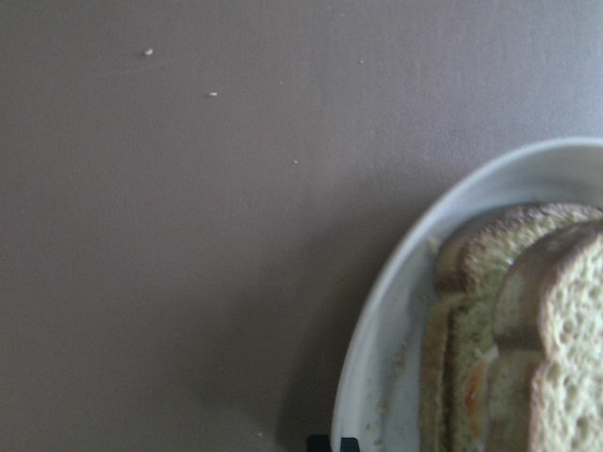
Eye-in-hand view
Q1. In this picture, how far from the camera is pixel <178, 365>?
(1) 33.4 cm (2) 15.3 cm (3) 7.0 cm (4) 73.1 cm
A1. 2

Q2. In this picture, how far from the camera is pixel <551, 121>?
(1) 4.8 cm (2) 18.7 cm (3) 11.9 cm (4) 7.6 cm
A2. 2

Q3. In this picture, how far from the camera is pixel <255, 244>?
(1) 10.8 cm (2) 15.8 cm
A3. 2

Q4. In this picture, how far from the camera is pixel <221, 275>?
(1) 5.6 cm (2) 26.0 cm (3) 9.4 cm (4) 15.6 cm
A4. 4

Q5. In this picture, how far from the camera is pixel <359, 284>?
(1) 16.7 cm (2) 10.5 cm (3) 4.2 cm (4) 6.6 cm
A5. 1

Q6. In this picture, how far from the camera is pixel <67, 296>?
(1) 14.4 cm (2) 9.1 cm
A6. 1

